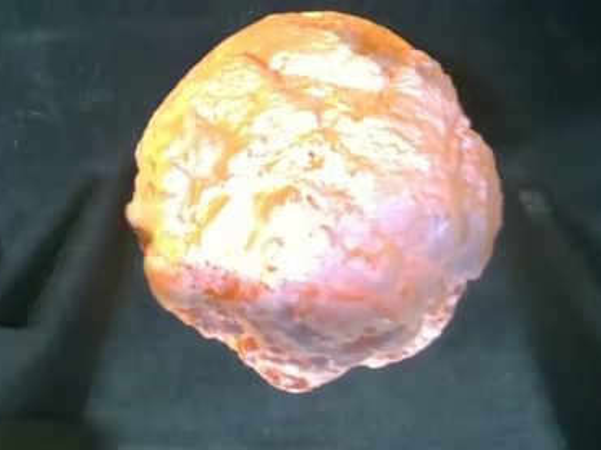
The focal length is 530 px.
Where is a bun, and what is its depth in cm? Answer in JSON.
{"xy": [312, 194], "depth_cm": 8.6}
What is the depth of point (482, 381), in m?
0.172
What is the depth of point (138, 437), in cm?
21.1
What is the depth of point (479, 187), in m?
0.097
